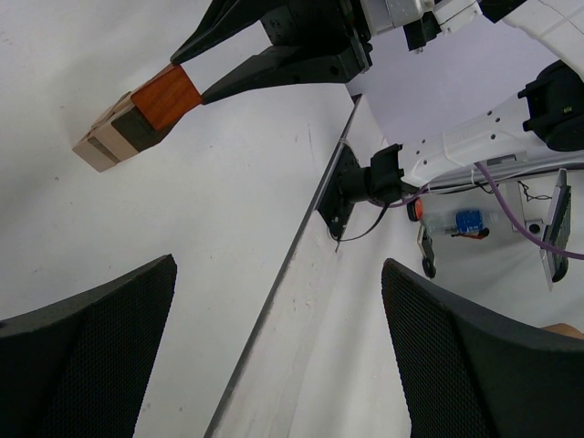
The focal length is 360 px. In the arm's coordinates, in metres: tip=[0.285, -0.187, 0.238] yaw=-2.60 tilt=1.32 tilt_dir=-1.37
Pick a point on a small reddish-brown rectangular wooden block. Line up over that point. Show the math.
Small reddish-brown rectangular wooden block: at (169, 95)
Where the gripper would land: (60, 287)
Gap right in the picture ≈ 0.003 m
Gap up in the picture ≈ 0.129 m
Picture right, in the arm's axes = (cos(yaw), sin(yaw)) = (cos(-2.60), sin(-2.60)) = (-0.857, -0.516)
Picture up, in the arm's axes = (-sin(yaw), cos(yaw)) = (0.516, -0.857)
Move = gap right × picture right + gap up × picture up = 0.003 × (-0.857, -0.516) + 0.129 × (0.516, -0.857) = (0.064, -0.112) m
New position = tip + move = (0.285, -0.187) + (0.064, -0.112) = (0.349, -0.299) m
Distance to move = √(0.064² + (-0.112)²) = 0.129 m
Lined up already (within 0.02 m)? 0.129 ≥ 0.02, so no
